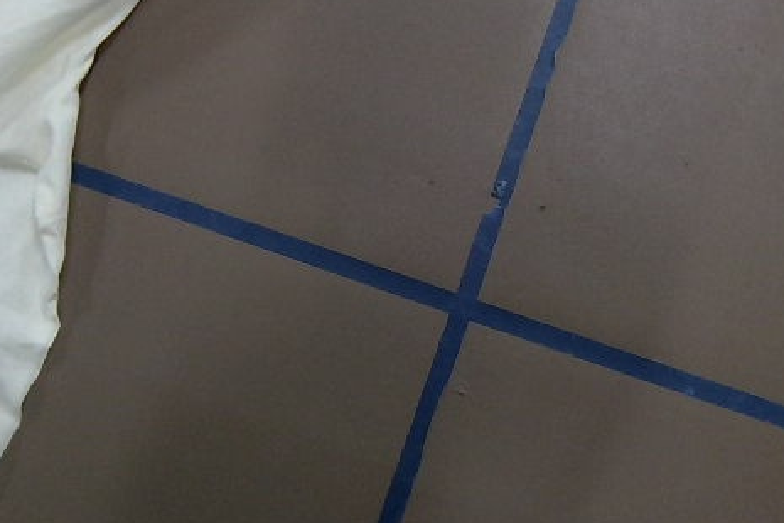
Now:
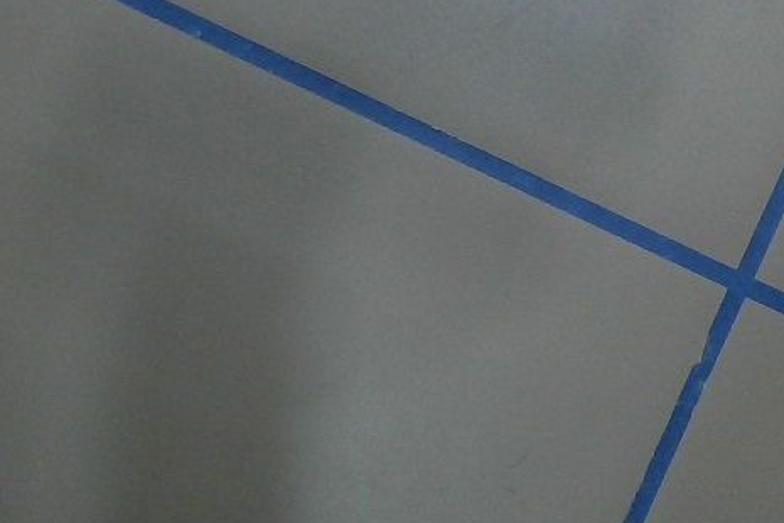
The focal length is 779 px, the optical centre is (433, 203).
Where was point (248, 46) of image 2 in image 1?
[741, 398]
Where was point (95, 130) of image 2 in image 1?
[604, 506]
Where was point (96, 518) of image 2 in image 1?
out of view
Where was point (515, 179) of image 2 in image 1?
out of view
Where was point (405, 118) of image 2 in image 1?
out of view
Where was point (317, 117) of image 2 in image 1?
out of view
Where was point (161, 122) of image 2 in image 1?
[668, 489]
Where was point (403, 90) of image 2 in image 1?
out of view
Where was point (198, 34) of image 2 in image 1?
[690, 392]
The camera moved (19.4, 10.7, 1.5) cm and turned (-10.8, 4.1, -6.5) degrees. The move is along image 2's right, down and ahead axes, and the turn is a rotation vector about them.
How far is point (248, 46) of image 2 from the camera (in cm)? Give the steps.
In image 1: (741, 398)
Lens distortion: small
Corrected for the turn = (741, 398) rotated by (10.8, -4.1, 6.5) degrees = (655, 273)
Disparity in x = 655 - 248 = 407 px
Pixels from centre = 655 - 433 = 222 px
Depth = (focal length × move right - pixels from centre × move ahead) / disparity = (779 × 19.4 - 222 × 1.5) / 407 = (15112.6 - 333) / 407 = 14779.6 / 407 = 36.3 cm
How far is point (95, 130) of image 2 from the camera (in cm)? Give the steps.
In image 1: (604, 506)
Lens distortion: small
Corrected for the turn = (604, 506) rotated by (10.8, -4.1, 6.5) degrees = (514, 357)
Disparity in x = 514 - 95 = 419 px
Pixels from centre = 514 - 433 = 81 px
Depth = (focal length × move right - pixels from centre × move ahead) / disparity = (779 × 19.4 - 81 × 1.5) / 419 = (15112.6 - 121.5) / 419 = 14991.1 / 419 = 35.8 cm
